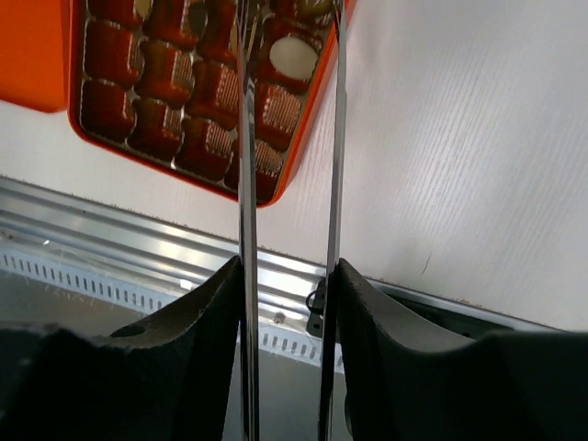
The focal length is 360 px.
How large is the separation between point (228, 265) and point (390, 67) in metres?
0.219

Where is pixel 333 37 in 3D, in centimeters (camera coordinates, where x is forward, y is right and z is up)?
(23.3, 2.5, 11.9)

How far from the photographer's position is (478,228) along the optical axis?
1.019ft

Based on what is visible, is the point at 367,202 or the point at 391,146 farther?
the point at 367,202

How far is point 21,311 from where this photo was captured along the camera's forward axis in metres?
0.479

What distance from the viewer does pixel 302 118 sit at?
24.8 centimetres

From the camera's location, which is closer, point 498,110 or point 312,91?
point 312,91

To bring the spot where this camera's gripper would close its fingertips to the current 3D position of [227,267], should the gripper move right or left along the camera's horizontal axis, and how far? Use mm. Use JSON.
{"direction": "left", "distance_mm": 21}

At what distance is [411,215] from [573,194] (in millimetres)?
126

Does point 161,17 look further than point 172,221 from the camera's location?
No

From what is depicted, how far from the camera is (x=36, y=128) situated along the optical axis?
36.0 cm

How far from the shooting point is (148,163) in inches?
11.33

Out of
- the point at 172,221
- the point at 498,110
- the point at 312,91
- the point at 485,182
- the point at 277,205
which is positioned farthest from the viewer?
the point at 172,221

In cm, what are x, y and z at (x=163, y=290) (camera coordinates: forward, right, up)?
(41.2, -15.1, -8.1)

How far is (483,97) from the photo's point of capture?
0.270 m

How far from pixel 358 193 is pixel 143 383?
0.927 feet

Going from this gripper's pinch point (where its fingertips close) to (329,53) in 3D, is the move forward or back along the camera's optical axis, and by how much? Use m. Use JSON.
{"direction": "forward", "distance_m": 0.085}

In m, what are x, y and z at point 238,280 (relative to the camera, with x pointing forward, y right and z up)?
(0.120, -0.019, -0.020)

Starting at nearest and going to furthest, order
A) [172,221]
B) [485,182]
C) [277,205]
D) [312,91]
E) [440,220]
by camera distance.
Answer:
[312,91], [485,182], [440,220], [277,205], [172,221]

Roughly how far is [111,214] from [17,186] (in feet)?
0.378

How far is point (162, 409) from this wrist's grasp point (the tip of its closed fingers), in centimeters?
9.3

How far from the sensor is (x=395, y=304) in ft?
0.309

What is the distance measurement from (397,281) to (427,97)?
0.170m

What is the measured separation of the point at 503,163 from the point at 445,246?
8.6 cm

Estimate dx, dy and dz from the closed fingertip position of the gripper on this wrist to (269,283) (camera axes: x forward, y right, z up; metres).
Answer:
(0.228, -0.024, -0.048)

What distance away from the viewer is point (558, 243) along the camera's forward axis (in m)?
0.302

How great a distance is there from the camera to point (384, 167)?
1.004 ft
